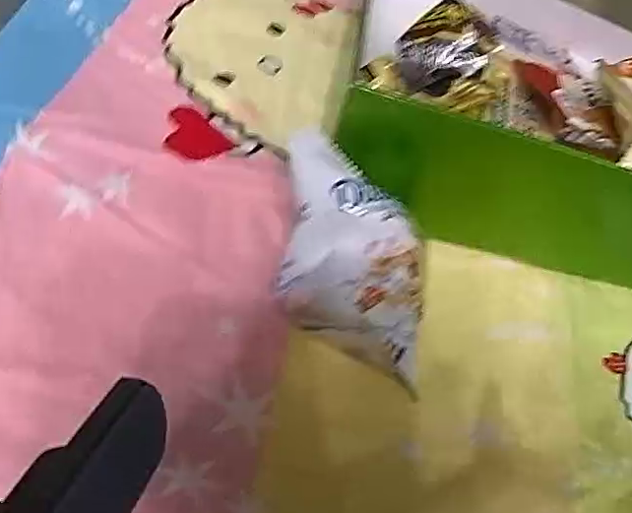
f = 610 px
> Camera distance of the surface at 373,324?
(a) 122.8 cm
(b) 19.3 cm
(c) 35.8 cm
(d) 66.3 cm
b
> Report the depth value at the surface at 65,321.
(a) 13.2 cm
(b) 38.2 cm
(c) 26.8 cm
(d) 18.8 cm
d
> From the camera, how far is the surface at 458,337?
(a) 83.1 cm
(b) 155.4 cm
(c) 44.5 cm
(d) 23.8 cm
d
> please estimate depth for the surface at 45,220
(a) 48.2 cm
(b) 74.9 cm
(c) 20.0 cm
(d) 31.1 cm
c
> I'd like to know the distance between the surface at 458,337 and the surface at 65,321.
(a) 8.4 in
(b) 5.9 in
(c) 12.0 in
b
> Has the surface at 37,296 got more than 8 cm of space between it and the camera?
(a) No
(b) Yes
b
